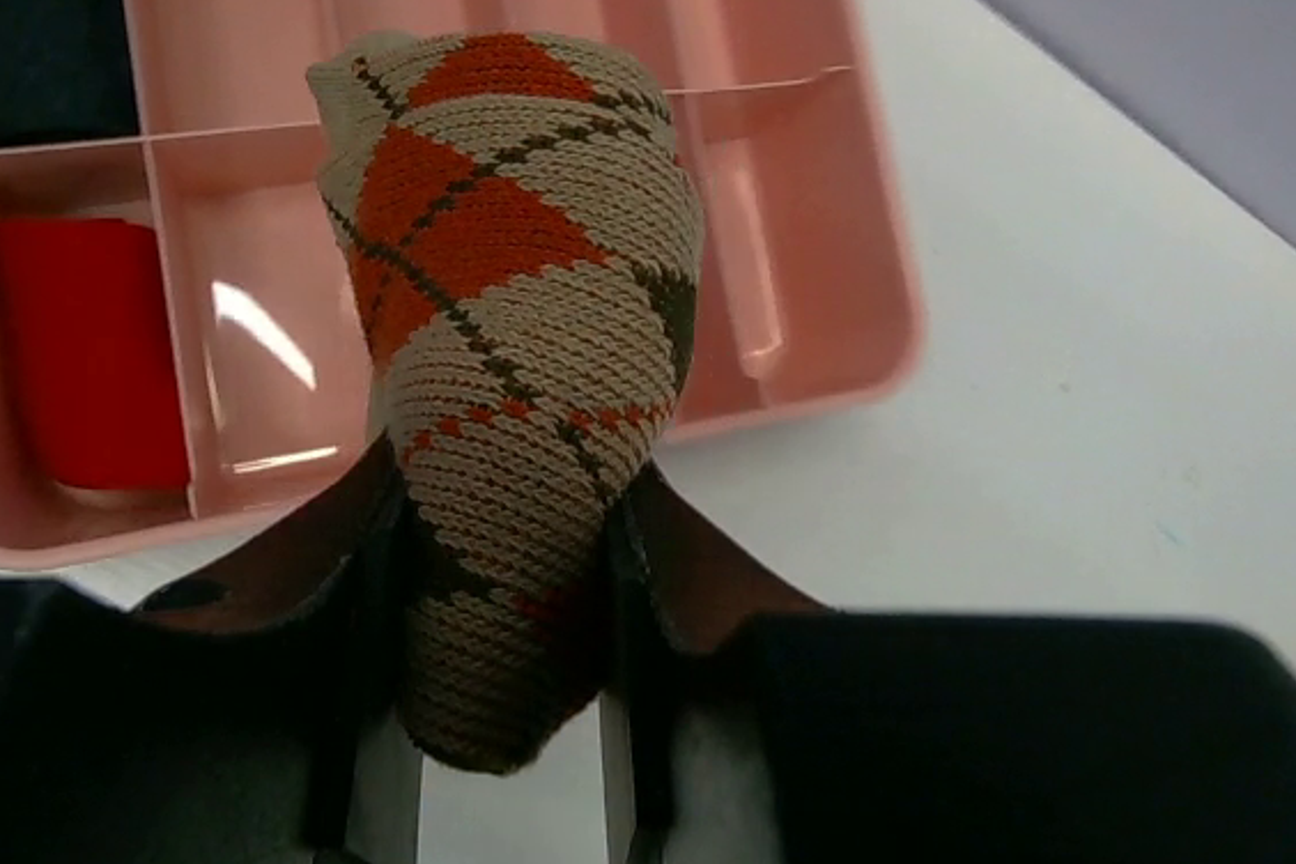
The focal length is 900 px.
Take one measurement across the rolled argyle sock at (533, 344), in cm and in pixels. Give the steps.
Actual size ≈ 8.6 cm
Edge pixels: (485, 34), (588, 700)
Size in the image = √((588 − 485)² + (700 − 34)²) = 674 px
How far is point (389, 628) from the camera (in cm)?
9.0
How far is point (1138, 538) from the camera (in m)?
0.421
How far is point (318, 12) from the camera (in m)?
0.348
